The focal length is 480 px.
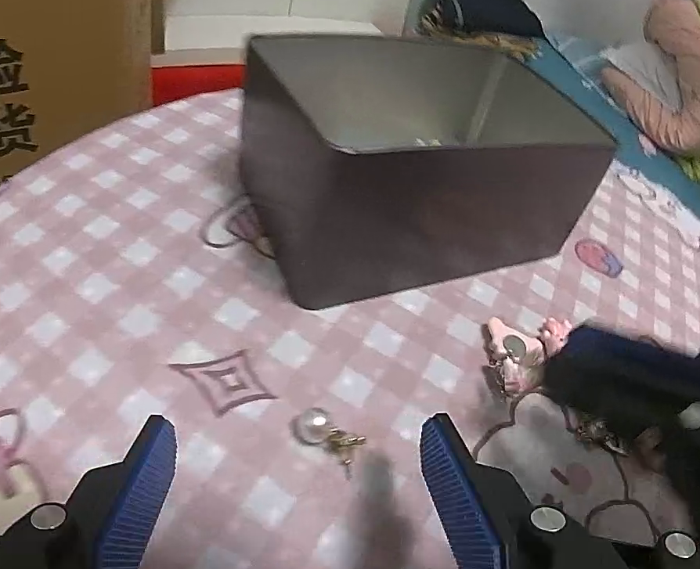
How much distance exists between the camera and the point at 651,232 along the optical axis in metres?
0.274

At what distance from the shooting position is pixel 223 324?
16.5 centimetres

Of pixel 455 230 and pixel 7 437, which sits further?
pixel 455 230

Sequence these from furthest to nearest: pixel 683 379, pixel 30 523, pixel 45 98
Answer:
1. pixel 45 98
2. pixel 683 379
3. pixel 30 523

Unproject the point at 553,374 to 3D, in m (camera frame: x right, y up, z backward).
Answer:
(0.058, -0.025, -0.128)

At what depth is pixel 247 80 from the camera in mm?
182

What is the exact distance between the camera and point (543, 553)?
6.8cm

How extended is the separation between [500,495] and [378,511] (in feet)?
0.187

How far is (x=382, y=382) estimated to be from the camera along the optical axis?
162 millimetres

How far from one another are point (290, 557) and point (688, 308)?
9.82 inches

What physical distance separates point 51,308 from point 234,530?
10.3cm

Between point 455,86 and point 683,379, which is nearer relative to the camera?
point 683,379

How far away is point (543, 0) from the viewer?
1440 millimetres

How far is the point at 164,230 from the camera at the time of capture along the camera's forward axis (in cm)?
18.9

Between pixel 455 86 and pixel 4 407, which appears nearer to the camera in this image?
pixel 4 407

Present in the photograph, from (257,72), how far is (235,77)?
41.40 inches

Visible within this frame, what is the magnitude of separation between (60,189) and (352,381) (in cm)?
15.9

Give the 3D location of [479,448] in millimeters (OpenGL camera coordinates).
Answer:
(44, -54, -152)

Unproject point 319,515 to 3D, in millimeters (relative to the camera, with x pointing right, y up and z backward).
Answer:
(-8, -66, -127)

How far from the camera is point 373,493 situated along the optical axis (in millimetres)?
135

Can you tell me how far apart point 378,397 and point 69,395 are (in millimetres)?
102

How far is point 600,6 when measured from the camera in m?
1.474

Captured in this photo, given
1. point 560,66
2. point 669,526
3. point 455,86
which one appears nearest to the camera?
point 669,526
